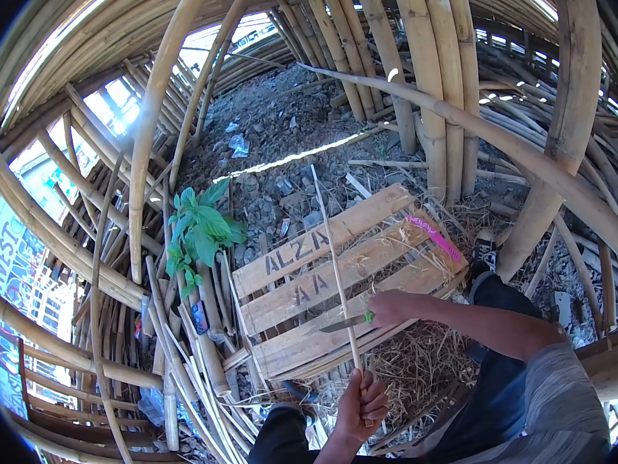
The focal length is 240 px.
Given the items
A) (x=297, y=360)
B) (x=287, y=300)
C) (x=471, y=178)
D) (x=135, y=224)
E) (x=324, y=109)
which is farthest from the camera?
(x=324, y=109)

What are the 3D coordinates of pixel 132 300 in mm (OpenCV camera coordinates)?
(-1056, 410, 1076)

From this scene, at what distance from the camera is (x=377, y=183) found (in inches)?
50.22

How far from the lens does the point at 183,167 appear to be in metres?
2.209

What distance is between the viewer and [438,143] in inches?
28.31

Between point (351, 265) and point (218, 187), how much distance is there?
0.870 meters

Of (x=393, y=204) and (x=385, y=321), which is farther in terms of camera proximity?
(x=393, y=204)

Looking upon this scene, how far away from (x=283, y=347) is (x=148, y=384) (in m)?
1.048

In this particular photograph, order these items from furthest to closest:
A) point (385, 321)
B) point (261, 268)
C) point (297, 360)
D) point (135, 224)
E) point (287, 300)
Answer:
point (135, 224) > point (261, 268) > point (287, 300) > point (297, 360) > point (385, 321)

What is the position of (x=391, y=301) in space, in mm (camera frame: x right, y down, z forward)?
(152, 132, 412)

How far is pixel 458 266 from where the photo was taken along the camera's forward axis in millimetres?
505

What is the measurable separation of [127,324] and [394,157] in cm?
211.4

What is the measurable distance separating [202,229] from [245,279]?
1.664 feet

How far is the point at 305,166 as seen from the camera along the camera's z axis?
1533mm

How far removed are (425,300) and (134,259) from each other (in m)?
1.259

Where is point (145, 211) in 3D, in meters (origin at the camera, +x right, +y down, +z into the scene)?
(-1.397, -0.169, 1.667)

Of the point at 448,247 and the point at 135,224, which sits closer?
the point at 448,247

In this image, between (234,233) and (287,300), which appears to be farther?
(234,233)

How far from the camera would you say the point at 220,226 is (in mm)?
1081

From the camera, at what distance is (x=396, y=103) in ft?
3.424

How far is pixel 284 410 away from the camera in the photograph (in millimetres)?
601

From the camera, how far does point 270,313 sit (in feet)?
1.967

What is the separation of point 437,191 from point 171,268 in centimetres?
139.7
